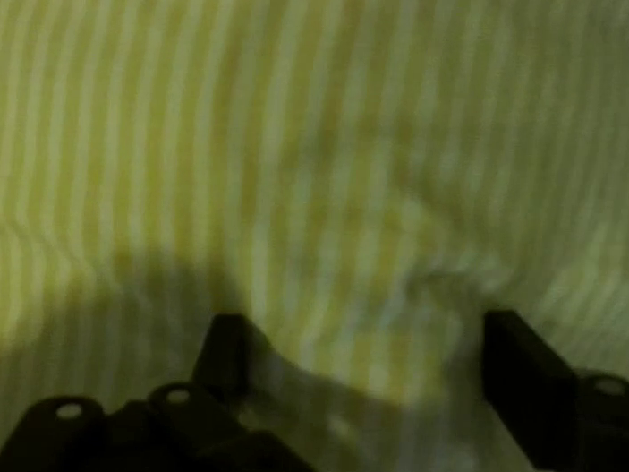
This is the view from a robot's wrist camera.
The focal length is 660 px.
- How far from the camera would you say point x=168, y=124 is (mm)?
- 151 millimetres.
- What distance separates point x=302, y=270 from the camera (mm)?
- 145 millimetres.
- What's the distance to point x=173, y=85 from the camera position (mm)?
- 151 millimetres.
- What's the depth to point x=237, y=96 (mm)?
- 147 millimetres.
- Quick one: depth of point x=148, y=286 (mm)?
- 152 millimetres.
- how far point x=467, y=159 from point x=437, y=35
In mm, please.
- 29 millimetres.
- Where along the depth axis is point x=437, y=35, counting from the camera (mm)?
- 154 millimetres.
